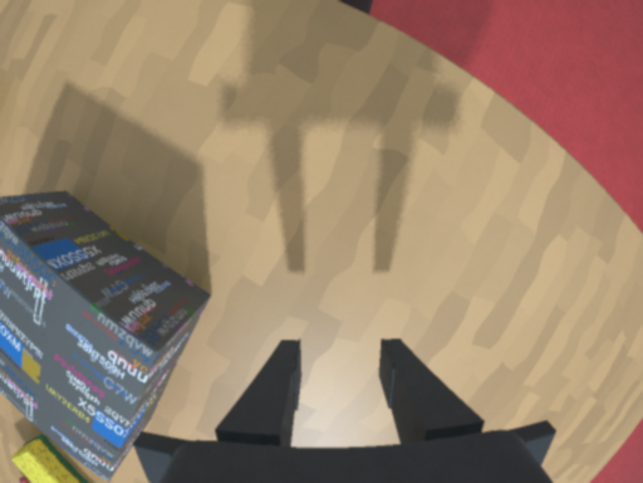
the depth at the surface at 417,24? Give it in mm.
Estimated at 728 millimeters.

Taking 40 millimeters as the threshold, is the box seen at 87,326 beyond it from the camera? True or false?
true

Judge whether the surface at 413,303 lies more than 300 millimeters away from the camera. True or false?
false

